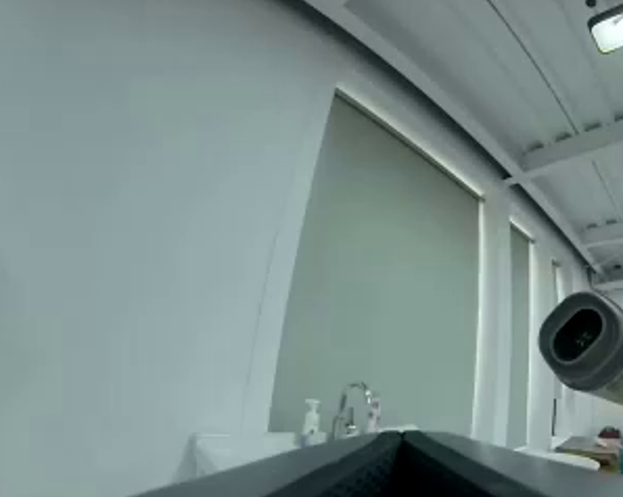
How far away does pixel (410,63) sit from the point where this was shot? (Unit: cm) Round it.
~155 centimeters
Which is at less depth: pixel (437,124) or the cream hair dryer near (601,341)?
The cream hair dryer near (601,341)
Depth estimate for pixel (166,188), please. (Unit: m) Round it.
~1.05 meters
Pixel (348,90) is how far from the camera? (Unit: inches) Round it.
~66 inches
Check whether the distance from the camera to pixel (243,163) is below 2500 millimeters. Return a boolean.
True
